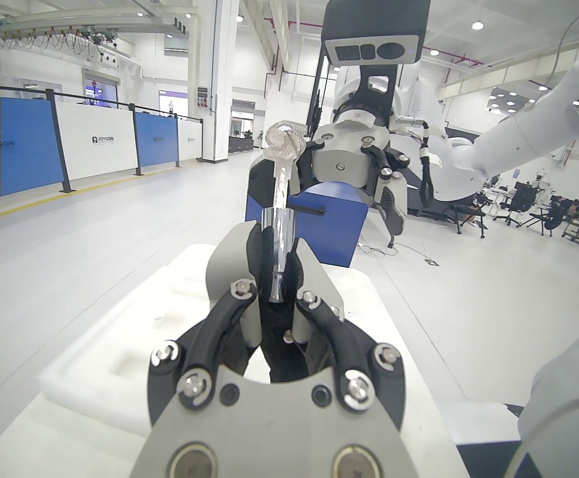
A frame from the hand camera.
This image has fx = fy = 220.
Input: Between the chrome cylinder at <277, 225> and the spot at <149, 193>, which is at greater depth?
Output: The spot at <149, 193>.
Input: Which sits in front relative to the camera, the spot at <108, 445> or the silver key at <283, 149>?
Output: The silver key at <283, 149>.
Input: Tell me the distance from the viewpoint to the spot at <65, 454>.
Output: 20.8 centimetres.
